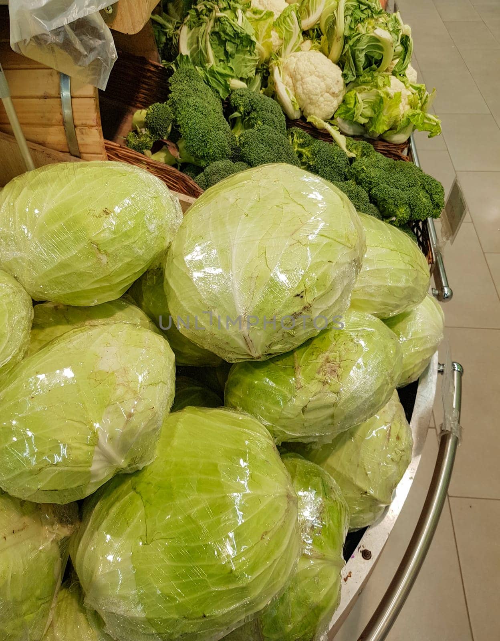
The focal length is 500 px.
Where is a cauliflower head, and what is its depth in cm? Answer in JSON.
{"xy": [313, 83], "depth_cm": 95.9}
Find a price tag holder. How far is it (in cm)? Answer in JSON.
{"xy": [453, 213], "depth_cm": 74.4}
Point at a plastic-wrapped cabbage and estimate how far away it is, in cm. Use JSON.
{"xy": [263, 262], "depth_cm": 42.1}
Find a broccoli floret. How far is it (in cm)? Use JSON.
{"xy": [200, 118], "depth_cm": 81.4}
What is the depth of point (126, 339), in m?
0.415
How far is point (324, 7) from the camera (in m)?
1.019
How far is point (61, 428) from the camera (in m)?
0.378
